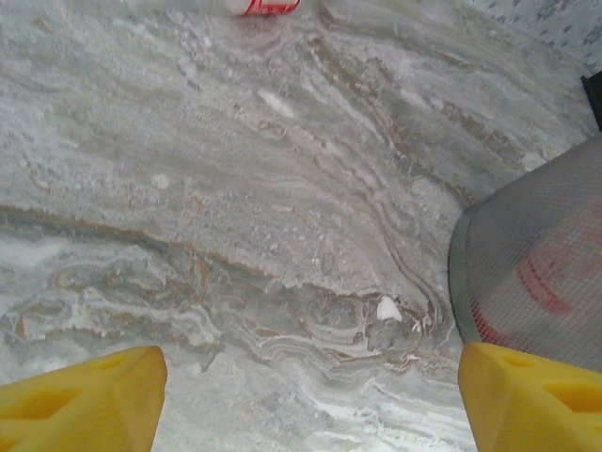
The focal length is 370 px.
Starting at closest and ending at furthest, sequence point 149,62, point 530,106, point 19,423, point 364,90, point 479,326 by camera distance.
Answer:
point 19,423 < point 149,62 < point 479,326 < point 364,90 < point 530,106

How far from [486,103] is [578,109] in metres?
0.207

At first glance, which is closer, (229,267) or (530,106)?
(229,267)

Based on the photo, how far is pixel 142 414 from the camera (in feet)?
0.267

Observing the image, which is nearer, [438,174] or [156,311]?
[156,311]

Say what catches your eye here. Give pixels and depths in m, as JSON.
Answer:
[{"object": "bin", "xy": [536, 273], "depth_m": 0.245}]

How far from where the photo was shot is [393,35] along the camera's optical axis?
0.394 metres

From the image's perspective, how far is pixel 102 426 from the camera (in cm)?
6.7

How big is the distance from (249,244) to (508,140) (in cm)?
33.8

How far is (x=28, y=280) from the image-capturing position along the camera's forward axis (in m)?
0.184

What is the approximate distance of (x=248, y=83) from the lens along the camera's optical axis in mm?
287

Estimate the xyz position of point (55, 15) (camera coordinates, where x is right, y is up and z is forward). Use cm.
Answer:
(-16.4, 13.8, 23.9)

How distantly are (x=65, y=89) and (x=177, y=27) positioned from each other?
0.098 m

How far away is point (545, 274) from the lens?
0.240 meters

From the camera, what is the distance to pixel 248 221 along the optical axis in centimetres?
24.6

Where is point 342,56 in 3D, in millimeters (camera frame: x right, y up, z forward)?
(35, 160, 346)

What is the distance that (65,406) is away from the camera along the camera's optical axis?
0.209ft

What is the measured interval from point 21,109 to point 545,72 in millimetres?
612
